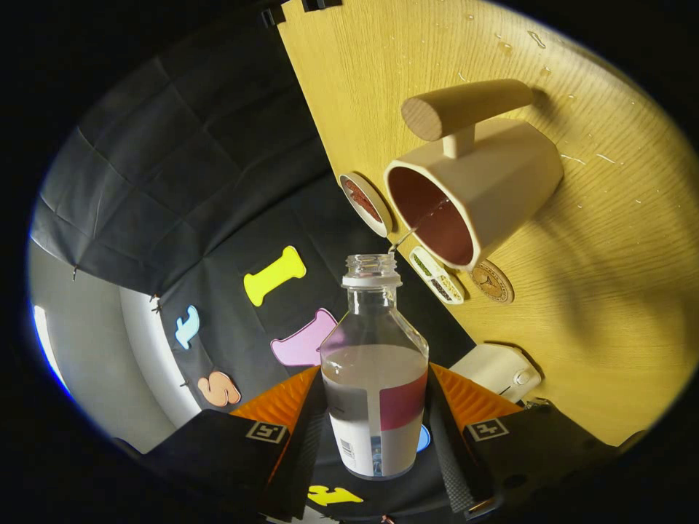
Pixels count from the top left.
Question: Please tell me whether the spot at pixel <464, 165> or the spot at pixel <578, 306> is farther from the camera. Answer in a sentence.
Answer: The spot at pixel <578, 306> is the more distant one.

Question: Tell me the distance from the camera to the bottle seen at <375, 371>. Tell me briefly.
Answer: Estimated at 10.2 cm.

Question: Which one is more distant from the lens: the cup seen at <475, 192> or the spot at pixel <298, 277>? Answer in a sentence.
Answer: The spot at pixel <298, 277> lies farther out.

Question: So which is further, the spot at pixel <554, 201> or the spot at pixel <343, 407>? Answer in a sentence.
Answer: The spot at pixel <554, 201> is deeper.

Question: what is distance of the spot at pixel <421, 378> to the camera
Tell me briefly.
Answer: 10.6 cm, roughly.

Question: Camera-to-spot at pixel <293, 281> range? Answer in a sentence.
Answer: Its depth is about 89.9 cm.

